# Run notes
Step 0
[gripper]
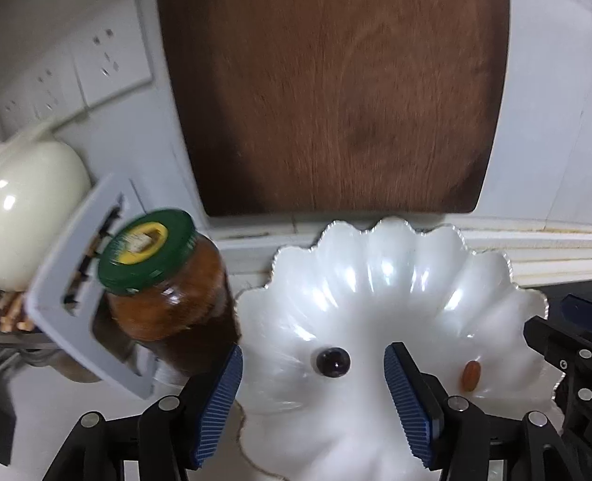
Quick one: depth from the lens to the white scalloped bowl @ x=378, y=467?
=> about 16.2cm
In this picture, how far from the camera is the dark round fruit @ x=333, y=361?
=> about 22.1cm
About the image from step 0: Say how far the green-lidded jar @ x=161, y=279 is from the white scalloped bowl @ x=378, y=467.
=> about 20.6cm
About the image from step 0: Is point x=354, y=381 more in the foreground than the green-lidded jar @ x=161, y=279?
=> no
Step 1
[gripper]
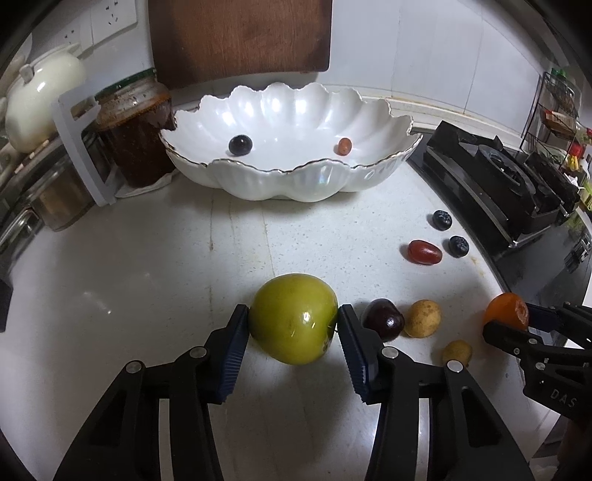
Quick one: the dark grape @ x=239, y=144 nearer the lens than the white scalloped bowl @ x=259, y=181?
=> no
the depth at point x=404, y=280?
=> about 16.2cm
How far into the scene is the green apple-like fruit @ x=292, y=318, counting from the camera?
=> about 9.6cm
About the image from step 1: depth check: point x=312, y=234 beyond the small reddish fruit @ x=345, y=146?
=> no
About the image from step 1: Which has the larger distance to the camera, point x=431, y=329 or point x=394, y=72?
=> point x=394, y=72
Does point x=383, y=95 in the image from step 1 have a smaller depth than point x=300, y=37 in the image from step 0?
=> no
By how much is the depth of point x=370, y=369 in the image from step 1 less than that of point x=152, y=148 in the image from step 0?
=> 19.1cm
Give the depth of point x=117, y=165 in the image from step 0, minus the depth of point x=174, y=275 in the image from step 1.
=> 10.3cm
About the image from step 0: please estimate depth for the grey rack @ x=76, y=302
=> about 16.7cm
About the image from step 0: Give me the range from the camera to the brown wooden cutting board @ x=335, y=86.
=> about 19.0cm
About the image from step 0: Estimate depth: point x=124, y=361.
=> about 20.7cm
